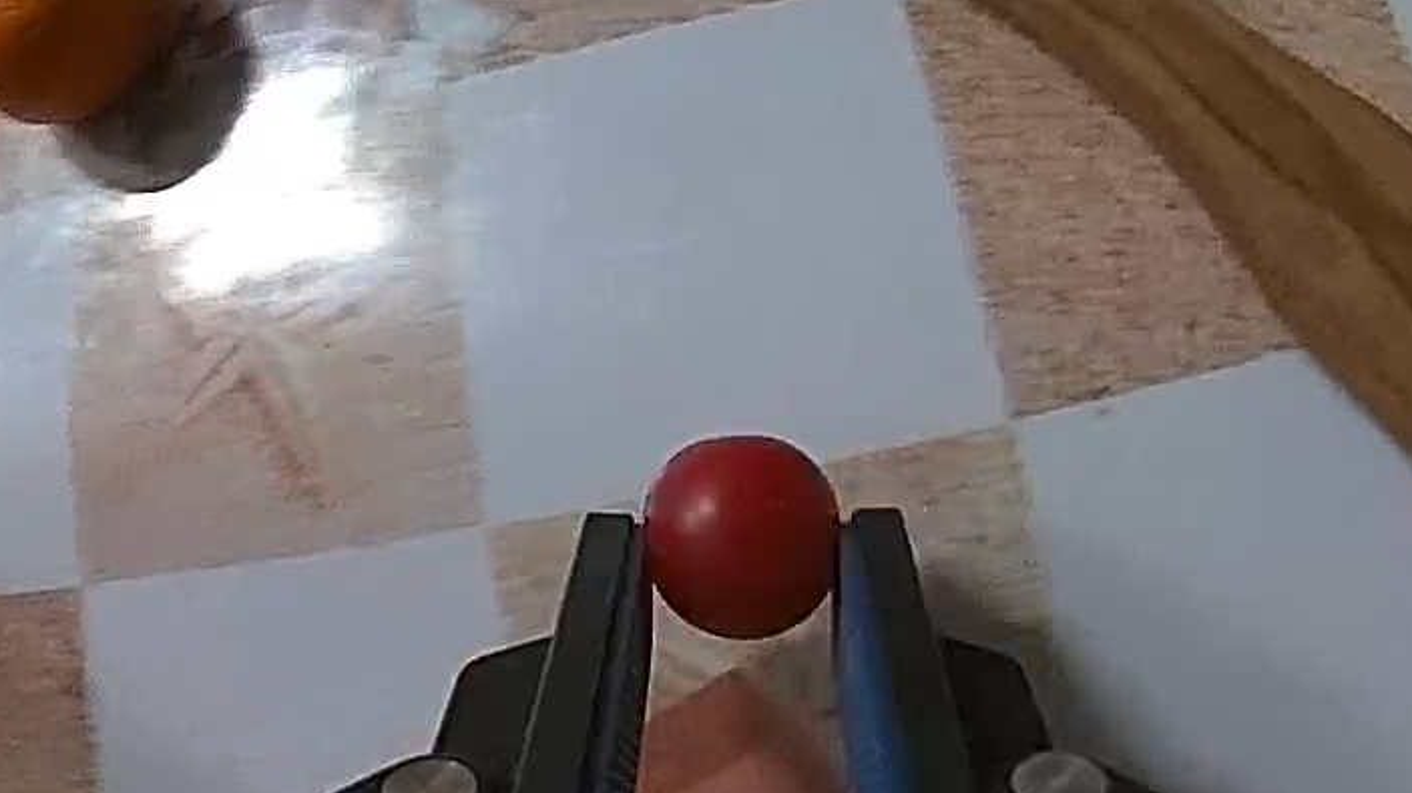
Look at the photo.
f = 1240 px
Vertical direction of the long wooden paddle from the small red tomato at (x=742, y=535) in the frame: up
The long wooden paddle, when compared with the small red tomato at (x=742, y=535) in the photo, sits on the right.
